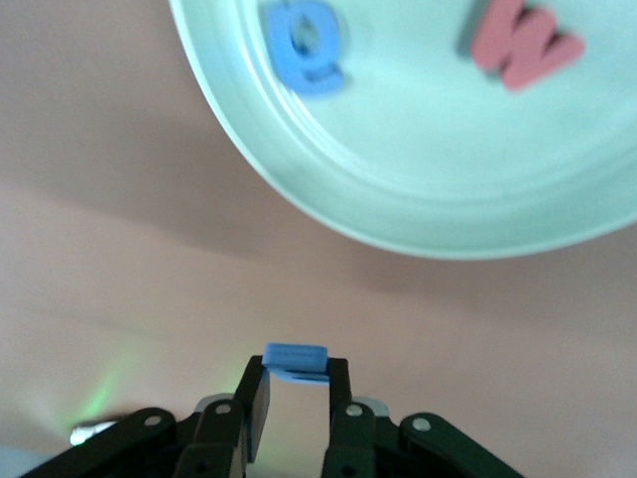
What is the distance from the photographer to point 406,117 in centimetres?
15.5

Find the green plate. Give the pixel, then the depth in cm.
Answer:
(420, 214), 17.7 cm

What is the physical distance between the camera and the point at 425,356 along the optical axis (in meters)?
0.28

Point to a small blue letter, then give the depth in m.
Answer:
(296, 362), 0.137 m

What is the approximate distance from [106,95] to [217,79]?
0.07 m

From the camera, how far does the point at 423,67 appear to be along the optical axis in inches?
5.59

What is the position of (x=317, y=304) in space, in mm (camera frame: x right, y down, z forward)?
(0, 42, 254)

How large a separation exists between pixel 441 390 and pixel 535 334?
0.324 feet

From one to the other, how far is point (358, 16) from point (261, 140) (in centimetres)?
5.5

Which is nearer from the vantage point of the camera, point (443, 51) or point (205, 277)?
point (443, 51)

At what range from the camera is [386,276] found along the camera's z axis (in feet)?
0.75

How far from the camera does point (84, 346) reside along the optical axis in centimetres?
32.9

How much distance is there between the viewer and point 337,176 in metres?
0.17

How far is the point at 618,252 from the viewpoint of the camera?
199 millimetres

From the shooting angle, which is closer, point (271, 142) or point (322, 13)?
point (322, 13)

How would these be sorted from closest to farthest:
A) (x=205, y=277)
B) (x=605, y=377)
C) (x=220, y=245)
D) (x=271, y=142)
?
(x=271, y=142) → (x=220, y=245) → (x=205, y=277) → (x=605, y=377)

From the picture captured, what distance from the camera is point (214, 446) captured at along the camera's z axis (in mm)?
92

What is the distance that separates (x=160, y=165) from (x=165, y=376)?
23.5cm

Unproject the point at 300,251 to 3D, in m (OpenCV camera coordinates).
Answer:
(-0.010, 0.007, 0.223)
